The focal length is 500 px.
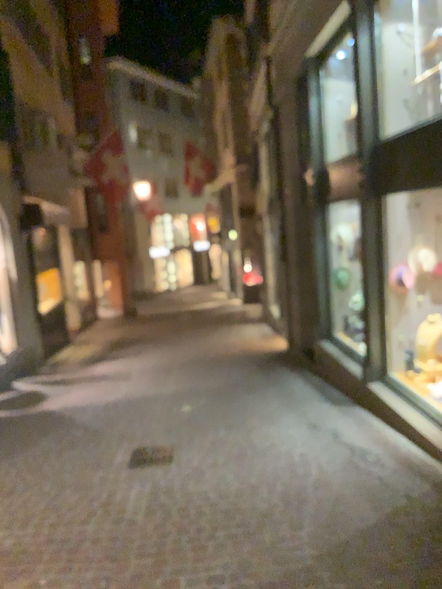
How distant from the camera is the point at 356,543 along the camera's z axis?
8.87 feet

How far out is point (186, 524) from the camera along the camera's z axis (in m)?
3.07

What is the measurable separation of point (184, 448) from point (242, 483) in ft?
3.01

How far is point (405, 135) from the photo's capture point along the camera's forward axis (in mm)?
4062

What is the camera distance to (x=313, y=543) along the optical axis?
2.75 m

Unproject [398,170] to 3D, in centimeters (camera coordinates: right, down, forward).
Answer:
(148, -98, 418)

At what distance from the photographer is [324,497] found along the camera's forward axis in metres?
3.23

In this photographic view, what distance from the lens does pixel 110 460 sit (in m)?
4.22

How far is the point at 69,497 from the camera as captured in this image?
11.8 ft

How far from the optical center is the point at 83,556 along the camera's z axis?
2.84m

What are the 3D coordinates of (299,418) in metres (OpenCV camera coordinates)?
(0.76, 1.26, 4.86)

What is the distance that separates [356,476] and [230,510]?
0.94 metres

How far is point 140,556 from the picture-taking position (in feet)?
9.16

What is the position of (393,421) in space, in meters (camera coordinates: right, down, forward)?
(1.53, 1.17, 4.45)
